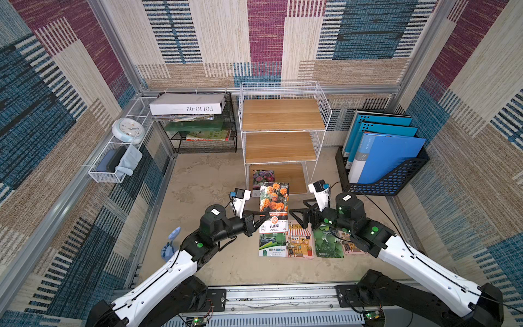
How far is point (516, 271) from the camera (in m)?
0.56
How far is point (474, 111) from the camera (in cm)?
64.5
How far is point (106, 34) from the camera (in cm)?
75.2
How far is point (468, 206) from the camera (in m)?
0.68
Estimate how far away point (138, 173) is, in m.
0.94
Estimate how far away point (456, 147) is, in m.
0.71
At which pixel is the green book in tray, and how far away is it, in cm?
(216, 125), 103.3 cm
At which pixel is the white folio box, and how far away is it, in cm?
(163, 103), 84.1 cm
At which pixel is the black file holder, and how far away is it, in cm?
(391, 182), 94.0 cm
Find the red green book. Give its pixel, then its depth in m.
(218, 135), 1.028 m
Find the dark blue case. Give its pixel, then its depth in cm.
(111, 159), 66.2 cm
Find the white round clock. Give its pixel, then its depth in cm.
(128, 130), 76.5 cm
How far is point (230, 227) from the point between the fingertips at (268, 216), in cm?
14.4
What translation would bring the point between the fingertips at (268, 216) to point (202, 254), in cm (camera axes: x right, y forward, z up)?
-17.8, -16.1, -6.6
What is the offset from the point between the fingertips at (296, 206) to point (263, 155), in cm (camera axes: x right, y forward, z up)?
-11.7, 13.5, 19.0
